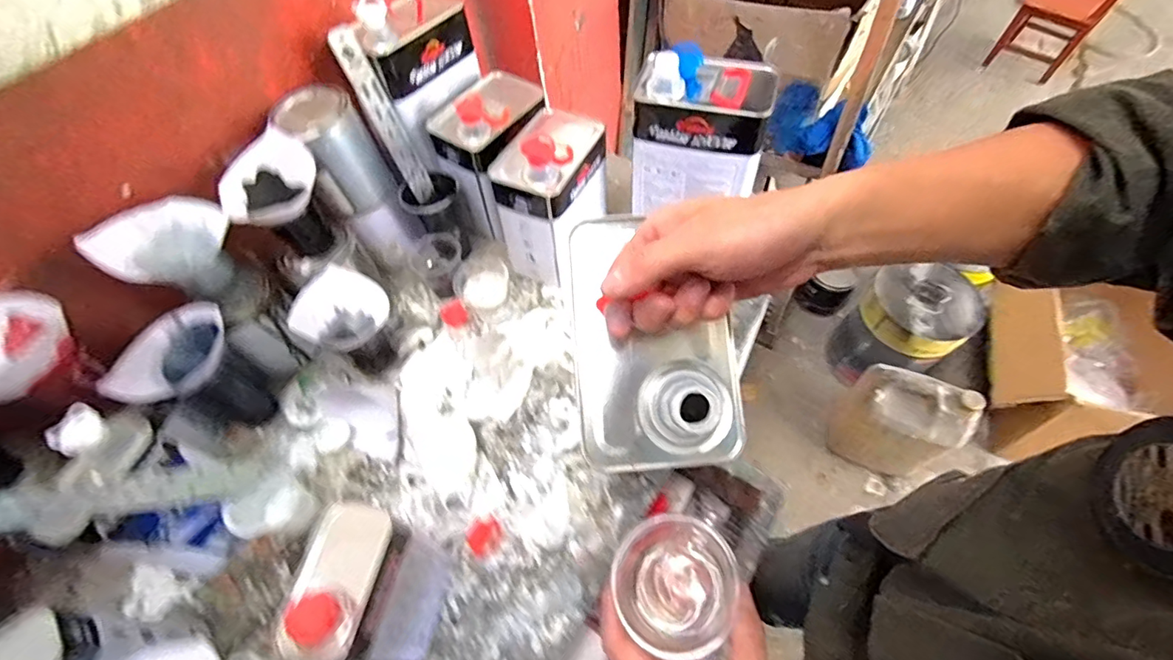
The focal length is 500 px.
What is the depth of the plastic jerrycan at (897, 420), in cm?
129.4
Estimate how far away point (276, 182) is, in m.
0.588
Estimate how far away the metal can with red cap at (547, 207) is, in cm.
73.4
